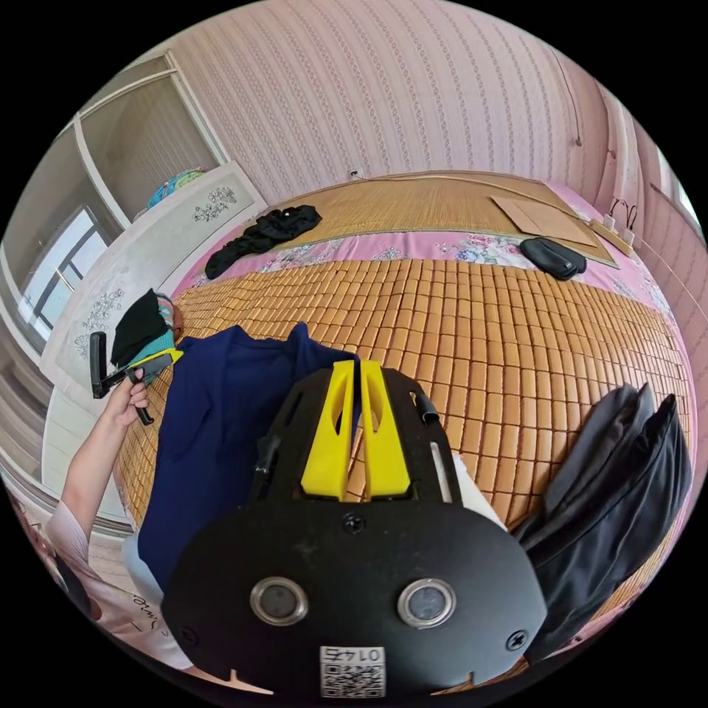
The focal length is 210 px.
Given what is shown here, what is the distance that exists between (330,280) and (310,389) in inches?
15.96

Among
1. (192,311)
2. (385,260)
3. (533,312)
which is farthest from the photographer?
(192,311)

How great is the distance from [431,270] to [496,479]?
1.224 feet

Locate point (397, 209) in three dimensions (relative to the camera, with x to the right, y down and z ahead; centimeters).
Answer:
(15.4, -52.9, 61.5)

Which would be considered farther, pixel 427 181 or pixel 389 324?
pixel 427 181

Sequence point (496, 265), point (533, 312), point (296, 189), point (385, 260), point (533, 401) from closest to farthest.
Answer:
1. point (533, 401)
2. point (533, 312)
3. point (496, 265)
4. point (385, 260)
5. point (296, 189)

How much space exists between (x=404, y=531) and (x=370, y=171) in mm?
1584

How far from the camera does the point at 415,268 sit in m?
0.39

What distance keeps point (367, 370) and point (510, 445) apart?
216 mm

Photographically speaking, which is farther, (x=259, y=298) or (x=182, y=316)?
(x=182, y=316)

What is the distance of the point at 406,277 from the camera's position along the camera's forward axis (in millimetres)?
385

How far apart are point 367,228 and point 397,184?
0.55 metres

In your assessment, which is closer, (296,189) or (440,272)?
(440,272)

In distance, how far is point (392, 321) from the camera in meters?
0.33

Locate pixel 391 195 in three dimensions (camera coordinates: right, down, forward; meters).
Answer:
(0.160, -0.693, 0.717)

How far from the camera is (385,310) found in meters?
0.36

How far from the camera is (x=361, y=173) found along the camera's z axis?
1038 millimetres

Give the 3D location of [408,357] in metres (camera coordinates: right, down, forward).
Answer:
(0.078, -0.002, 0.291)

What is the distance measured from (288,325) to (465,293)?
343 millimetres

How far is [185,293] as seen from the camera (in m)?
0.84

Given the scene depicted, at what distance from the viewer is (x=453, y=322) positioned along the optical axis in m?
0.30

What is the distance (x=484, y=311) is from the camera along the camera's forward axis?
0.30 meters

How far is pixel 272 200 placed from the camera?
1.34 m
